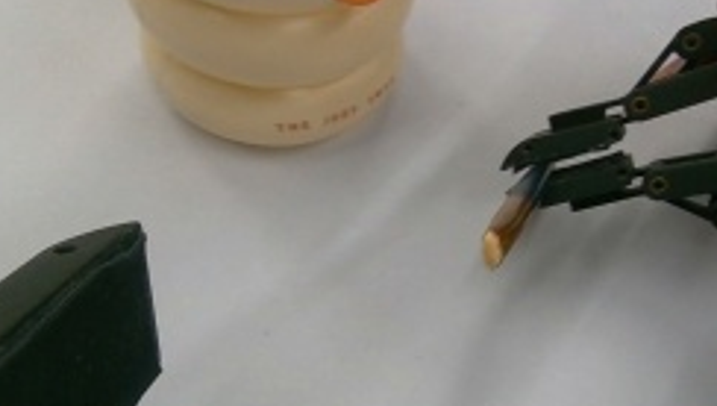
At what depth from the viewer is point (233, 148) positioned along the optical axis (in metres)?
0.256

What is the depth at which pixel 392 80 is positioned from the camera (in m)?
0.257

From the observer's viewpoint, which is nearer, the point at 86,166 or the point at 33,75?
the point at 86,166

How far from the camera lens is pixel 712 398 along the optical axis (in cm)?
21.2

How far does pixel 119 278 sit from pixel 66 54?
22.5 centimetres

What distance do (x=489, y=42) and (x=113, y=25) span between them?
0.167 metres

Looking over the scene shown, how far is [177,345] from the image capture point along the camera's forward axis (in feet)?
0.695

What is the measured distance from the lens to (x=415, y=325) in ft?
0.723

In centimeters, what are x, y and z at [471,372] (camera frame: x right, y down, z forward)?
(3.9, 5.8, 21.2)

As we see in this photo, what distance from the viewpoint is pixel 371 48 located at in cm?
22.5

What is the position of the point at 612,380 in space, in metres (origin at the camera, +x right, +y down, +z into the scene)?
(0.089, 0.062, 0.213)

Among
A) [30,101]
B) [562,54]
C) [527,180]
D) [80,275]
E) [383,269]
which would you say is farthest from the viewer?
[562,54]

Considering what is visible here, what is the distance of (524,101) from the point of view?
0.922ft

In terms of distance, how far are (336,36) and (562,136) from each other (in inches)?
3.13

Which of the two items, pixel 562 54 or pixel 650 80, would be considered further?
pixel 562 54

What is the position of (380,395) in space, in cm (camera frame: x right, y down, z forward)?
(0.8, 6.3, 20.6)

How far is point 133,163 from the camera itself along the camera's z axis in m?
0.249

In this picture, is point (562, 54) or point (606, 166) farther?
point (562, 54)

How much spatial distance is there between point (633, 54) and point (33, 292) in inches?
11.64

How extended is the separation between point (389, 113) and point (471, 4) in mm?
83

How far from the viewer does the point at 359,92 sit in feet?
0.784

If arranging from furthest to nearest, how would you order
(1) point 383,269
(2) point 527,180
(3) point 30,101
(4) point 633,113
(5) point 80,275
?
(3) point 30,101 > (1) point 383,269 > (2) point 527,180 > (4) point 633,113 > (5) point 80,275

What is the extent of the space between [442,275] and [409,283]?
0.013 meters
